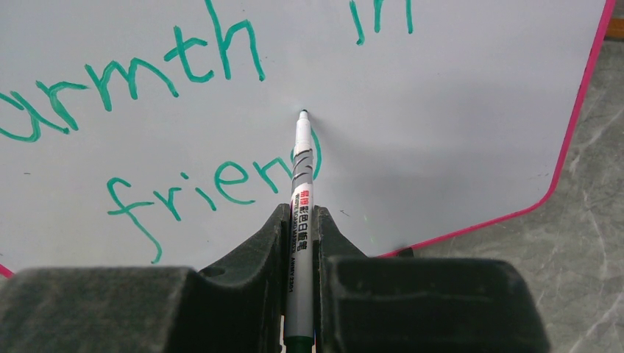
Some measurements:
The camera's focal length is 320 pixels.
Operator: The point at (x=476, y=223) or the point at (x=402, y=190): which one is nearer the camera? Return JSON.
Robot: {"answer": "point at (x=402, y=190)"}
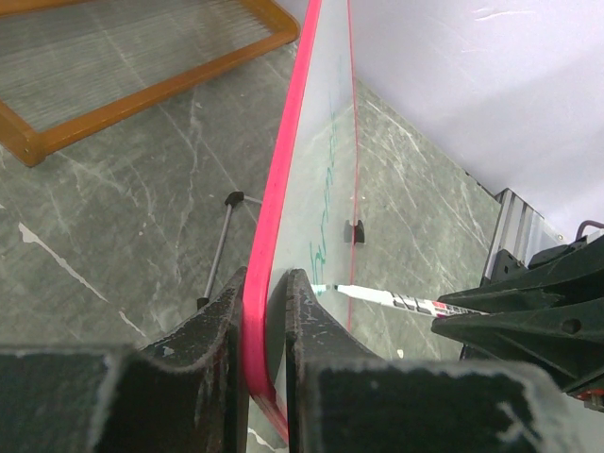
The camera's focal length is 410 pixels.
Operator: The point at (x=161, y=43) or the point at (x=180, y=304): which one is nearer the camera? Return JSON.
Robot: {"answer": "point at (x=180, y=304)"}
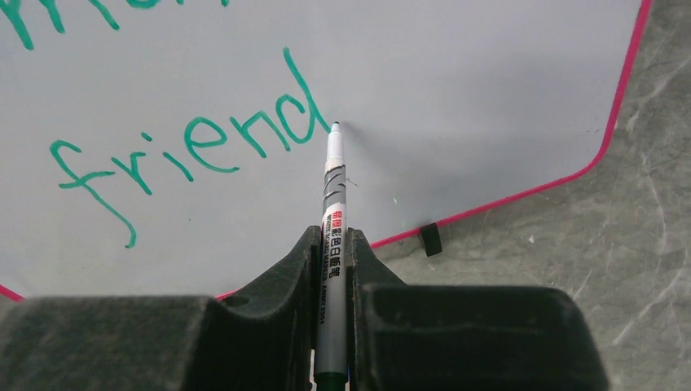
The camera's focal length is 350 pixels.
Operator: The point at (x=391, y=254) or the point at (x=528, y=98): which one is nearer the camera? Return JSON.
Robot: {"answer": "point at (x=528, y=98)"}
